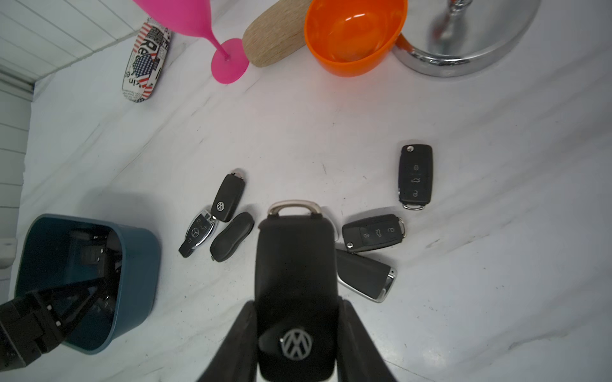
Q: Please estimate the real-world length of the car key near column 375, row 232, taking its longest visible dimension. In centimetres, please.
A: It's 6.9cm long.
Q: How far is the car key near column 375, row 232 from where the picture was taken in centimetres?
A: Close to 24.4cm.
